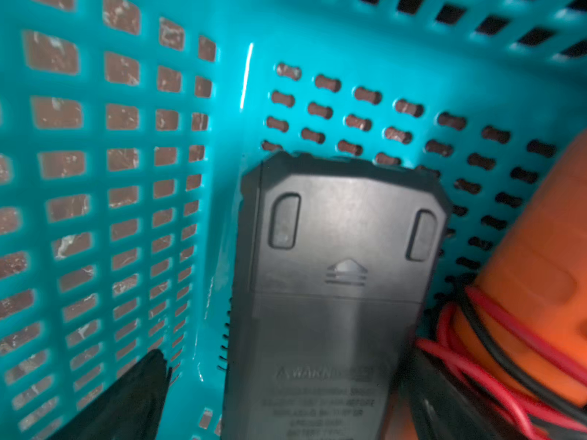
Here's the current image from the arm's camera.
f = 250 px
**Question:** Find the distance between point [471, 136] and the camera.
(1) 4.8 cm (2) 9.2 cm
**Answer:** (2) 9.2 cm

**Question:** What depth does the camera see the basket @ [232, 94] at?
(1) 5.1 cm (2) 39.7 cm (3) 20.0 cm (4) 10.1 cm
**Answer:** (4) 10.1 cm

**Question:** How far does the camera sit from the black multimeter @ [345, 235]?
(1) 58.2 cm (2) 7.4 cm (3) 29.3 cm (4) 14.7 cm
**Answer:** (2) 7.4 cm

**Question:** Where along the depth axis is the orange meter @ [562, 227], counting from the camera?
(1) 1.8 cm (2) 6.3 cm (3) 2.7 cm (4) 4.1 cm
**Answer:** (2) 6.3 cm

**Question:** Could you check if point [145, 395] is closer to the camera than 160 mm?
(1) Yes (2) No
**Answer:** (1) Yes

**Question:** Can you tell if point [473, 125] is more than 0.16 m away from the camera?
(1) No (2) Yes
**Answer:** (1) No

